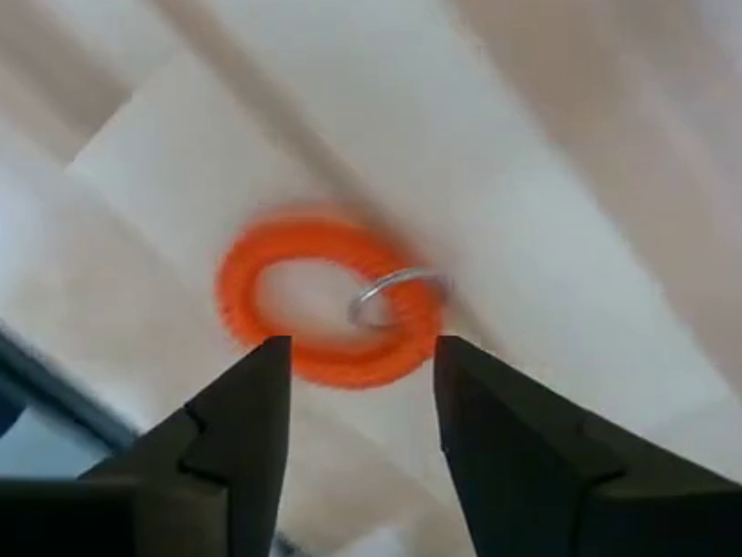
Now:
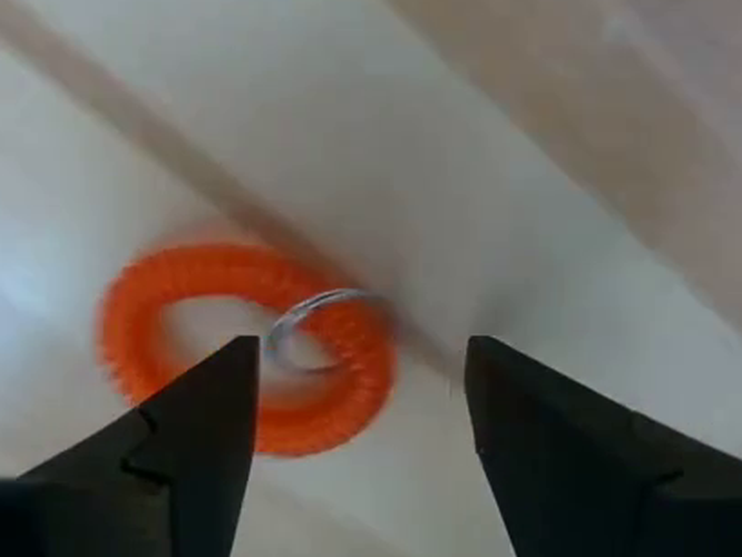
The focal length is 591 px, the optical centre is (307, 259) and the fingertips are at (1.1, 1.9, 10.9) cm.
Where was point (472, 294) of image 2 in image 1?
[504, 274]
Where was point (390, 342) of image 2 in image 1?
[437, 304]
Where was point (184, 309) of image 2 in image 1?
[284, 269]
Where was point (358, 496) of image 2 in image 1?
[395, 428]
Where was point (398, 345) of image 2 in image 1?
[442, 308]
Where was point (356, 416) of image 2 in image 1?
[405, 363]
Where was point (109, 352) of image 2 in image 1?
[223, 305]
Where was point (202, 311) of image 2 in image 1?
[298, 270]
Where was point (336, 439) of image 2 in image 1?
[389, 379]
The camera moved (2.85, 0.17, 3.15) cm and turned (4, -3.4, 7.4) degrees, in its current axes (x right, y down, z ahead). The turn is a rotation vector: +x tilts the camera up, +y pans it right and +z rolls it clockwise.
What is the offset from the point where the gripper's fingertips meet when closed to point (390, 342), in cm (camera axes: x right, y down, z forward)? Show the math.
In image 1: (437, 304)
Lens distortion: small
Without the rotation = (437, 304) rotated by (-4, 3.4, -7.4) degrees = (483, 327)
Parallax in x = 483 - 390 = 93 px
Pixels from centre = 483 - 307 = 176 px
Depth = (focal length * move right - pixels from centre * move ahead) / parallax = (591 * 2.85 - 176 * 3.15) / 93 = (1684.35 - 554.4) / 93 = 1129.95 / 93 = 12.2 cm
Right of the camera = (x - centre x) * depth / focal length = (390 - 307) * 12.2 / 591 = 1.7 cm
Down from the camera = (y - centre y) * depth / focal length = (342 - 259) * 12.2 / 591 = 1.7 cm
From the fingertips = (right, down, depth) - fingertips = (1.7, 1.7, 12.2) - (1.1, 1.9, 10.9) = (0.6, -0.2, 1.3) cm
Between the fingers? maybe
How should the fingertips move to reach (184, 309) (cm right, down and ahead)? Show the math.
In image 1: (284, 269)
Lens distortion: small
Without the rotation = (284, 269) rotated by (-4, 3.4, -7.4) degrees = (323, 311)
Parallax in x = 323 - 184 = 139 px
Pixels from centre = 323 - 307 = 16 px
Depth = (focal length * move right - pixels from centre * move ahead) / parallax = (591 * 2.85 - 16 * 3.15) / 139 = (1684.35 - 50.4) / 139 = 1633.95 / 139 = 11.8 cm
Right of the camera = (x - centre x) * depth / focal length = (184 - 307) * 11.8 / 591 = -2.5 cm
Down from the camera = (y - centre y) * depth / focal length = (309 - 259) * 11.8 / 591 = 1.0 cm
From the fingertips = (right, down, depth) - fingertips = (-2.5, 1.0, 11.8) - (1.1, 1.9, 10.9) = (-3.6, -0.9, 0.9) cm
Between the fingers? maybe
